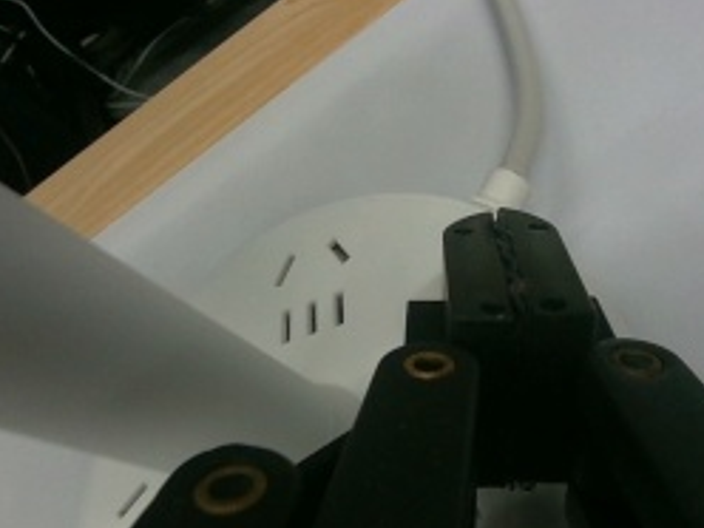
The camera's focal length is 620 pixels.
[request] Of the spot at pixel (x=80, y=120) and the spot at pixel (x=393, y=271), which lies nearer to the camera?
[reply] The spot at pixel (x=393, y=271)
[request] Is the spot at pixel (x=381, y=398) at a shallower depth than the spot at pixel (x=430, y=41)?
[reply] Yes
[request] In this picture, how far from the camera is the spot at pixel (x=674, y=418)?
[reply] 5.8 cm
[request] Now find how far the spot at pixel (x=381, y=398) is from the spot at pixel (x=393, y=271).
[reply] 6.3 cm
